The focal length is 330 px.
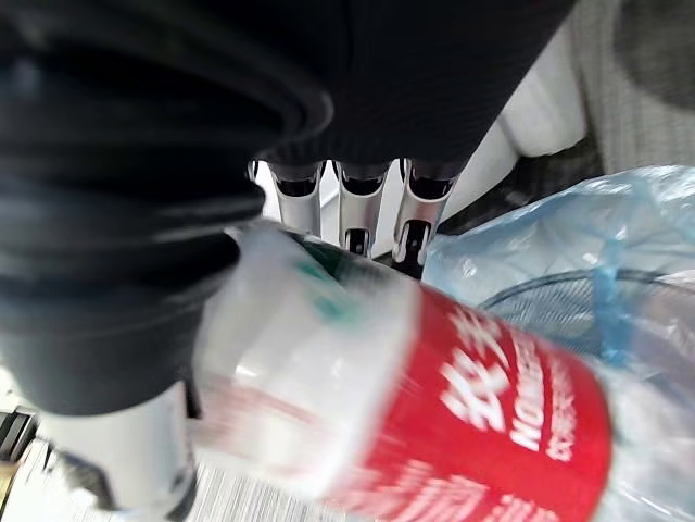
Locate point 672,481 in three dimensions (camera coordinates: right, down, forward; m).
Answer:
(0.086, 0.053, 0.082)

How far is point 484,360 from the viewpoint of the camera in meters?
0.086

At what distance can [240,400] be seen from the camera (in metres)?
0.074

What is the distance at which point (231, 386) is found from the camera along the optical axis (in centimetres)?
7.4

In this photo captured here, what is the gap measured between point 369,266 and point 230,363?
0.045m

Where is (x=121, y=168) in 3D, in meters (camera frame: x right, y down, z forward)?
(-0.029, -0.015, 0.045)

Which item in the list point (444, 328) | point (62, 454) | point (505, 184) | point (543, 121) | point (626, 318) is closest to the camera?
point (62, 454)

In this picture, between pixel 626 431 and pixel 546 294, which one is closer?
pixel 626 431

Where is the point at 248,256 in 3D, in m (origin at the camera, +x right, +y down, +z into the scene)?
(-0.022, -0.005, 0.079)

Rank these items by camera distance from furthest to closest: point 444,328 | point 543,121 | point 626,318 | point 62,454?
point 543,121
point 626,318
point 444,328
point 62,454

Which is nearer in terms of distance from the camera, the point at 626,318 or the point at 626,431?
the point at 626,431

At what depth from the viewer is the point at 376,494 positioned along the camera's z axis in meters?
0.076

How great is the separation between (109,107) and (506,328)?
0.103m

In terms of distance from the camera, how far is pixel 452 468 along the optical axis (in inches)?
3.03

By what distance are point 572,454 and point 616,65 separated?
0.666m

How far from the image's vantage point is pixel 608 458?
3.20 inches

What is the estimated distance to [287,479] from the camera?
0.261 feet

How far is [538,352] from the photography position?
3.68 inches

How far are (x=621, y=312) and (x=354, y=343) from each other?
0.537 feet

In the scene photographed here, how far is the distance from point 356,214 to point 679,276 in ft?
0.478

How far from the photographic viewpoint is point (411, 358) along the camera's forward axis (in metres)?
0.080

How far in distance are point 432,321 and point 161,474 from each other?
7.3 cm
